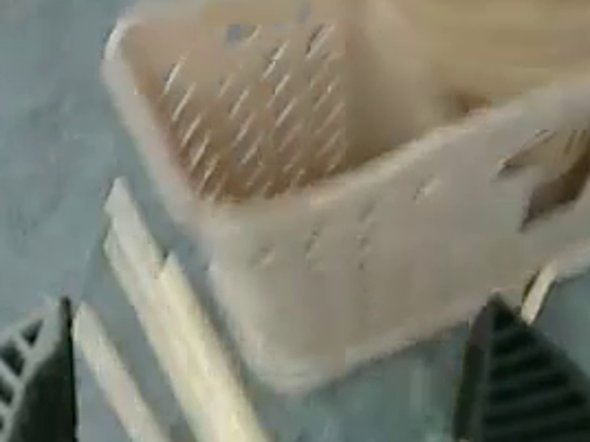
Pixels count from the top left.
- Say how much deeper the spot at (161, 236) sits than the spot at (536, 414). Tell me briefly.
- Roughly 28.5 cm.
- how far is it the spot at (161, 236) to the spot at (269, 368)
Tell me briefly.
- Close to 7.2 cm.
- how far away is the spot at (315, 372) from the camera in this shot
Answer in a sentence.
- The camera is 35.6 cm from the spot at (315, 372).
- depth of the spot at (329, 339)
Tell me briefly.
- Looks like 33.5 cm.
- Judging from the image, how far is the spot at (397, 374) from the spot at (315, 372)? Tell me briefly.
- 2.8 cm or so.
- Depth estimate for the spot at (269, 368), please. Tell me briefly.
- 35.4 cm or so.
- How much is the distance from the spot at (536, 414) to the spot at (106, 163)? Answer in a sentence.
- It's about 31.7 cm.
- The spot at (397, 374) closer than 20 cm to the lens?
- no
